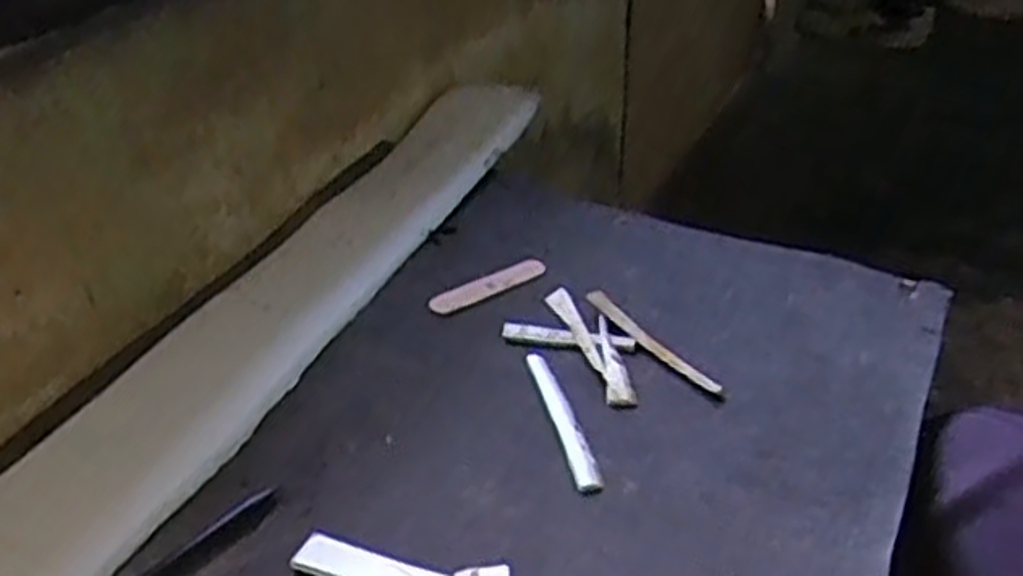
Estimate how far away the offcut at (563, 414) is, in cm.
56.1
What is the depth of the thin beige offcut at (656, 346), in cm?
60.9
